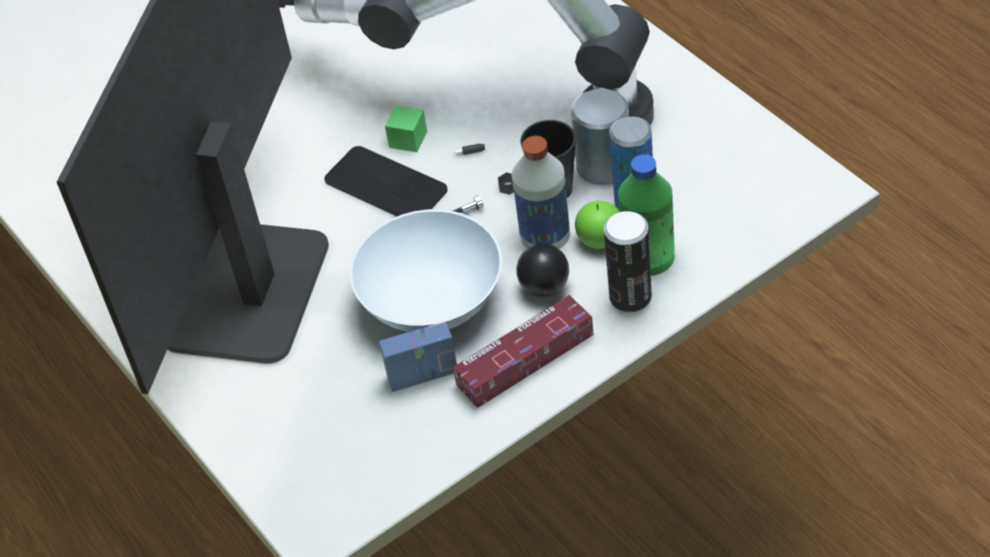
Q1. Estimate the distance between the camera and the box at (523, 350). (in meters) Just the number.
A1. 2.20

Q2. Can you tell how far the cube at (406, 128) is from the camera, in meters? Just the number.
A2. 2.46

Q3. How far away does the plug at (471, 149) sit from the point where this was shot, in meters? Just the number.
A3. 2.46

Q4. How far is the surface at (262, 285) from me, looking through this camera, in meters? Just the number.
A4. 2.31

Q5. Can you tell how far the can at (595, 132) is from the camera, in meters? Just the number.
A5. 2.33

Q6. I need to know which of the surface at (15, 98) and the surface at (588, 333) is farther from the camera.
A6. surface at (15, 98)

